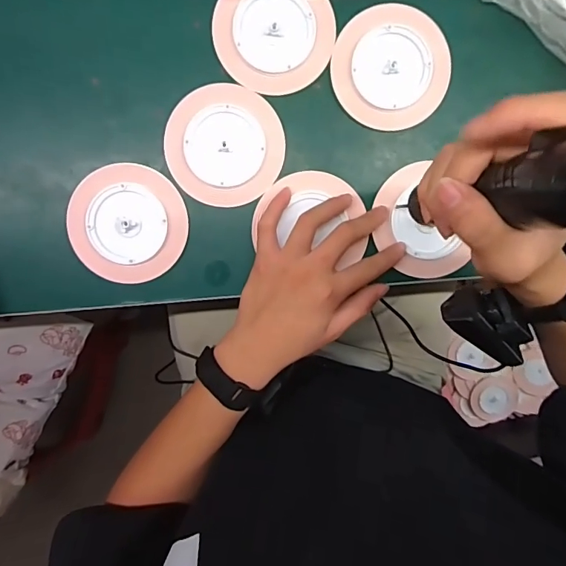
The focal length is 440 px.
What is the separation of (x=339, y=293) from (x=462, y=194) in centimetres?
15.3

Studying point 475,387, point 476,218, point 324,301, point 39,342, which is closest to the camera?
point 476,218

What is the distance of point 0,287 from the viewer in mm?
394

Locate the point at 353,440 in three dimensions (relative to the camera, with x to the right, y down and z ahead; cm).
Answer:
(6.1, 13.5, 38.1)

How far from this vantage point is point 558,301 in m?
0.288

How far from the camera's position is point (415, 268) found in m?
0.397

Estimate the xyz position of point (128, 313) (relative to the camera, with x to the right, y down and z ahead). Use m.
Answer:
(-0.401, 0.078, 1.156)

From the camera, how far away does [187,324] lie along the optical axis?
23.11 inches

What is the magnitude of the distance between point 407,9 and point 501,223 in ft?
0.833

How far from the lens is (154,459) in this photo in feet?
1.370

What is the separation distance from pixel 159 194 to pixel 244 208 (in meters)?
0.074

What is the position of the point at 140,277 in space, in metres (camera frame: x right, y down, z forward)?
(-0.125, -0.005, 0.391)

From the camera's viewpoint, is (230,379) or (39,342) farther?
(39,342)

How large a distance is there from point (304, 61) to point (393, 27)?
8.0 cm

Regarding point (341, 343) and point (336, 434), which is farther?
point (341, 343)

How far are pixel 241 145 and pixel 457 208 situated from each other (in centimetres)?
21.5

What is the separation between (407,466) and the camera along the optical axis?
1.169 feet

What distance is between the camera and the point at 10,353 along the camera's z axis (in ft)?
1.844

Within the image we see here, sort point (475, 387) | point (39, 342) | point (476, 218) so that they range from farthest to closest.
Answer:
point (475, 387)
point (39, 342)
point (476, 218)

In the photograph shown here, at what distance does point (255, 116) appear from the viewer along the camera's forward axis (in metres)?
0.378

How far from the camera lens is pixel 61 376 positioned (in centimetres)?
63.2

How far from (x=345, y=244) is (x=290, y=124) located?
4.67 inches
